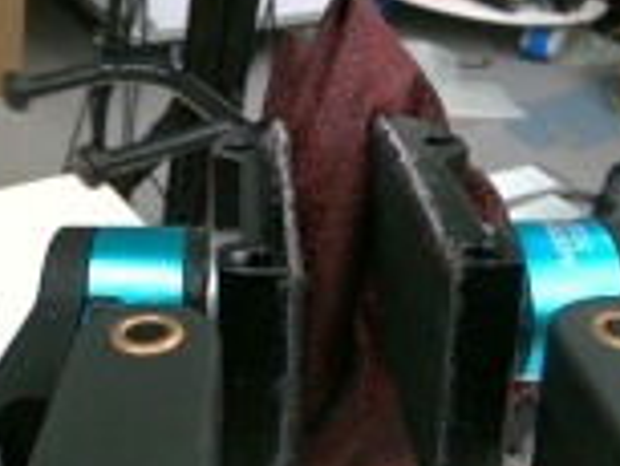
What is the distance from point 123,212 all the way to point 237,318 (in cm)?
51.5

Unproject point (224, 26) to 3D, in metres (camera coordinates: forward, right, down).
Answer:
(1.258, -0.124, -0.301)

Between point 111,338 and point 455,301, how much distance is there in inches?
1.18

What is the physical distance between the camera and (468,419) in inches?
3.25

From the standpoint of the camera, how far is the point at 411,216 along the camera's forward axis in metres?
0.09

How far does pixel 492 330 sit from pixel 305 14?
238.6cm

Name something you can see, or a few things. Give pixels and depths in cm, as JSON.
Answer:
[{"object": "dark red cloth", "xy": [354, 111], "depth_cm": 11.1}]

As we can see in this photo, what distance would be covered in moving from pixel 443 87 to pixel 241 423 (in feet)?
7.90

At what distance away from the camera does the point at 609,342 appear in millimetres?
68

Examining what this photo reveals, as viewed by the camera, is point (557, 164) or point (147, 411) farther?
point (557, 164)

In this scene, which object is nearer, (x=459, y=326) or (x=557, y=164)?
(x=459, y=326)

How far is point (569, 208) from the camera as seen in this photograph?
1651 millimetres

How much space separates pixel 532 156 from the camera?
2.18 m

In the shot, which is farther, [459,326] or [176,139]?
[176,139]

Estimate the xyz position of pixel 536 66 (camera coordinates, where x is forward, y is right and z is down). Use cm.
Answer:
(269.2, 68.1, -50.5)

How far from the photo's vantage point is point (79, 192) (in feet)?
1.93

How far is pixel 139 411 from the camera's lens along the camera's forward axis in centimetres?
5.9

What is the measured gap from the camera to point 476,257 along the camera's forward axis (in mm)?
78
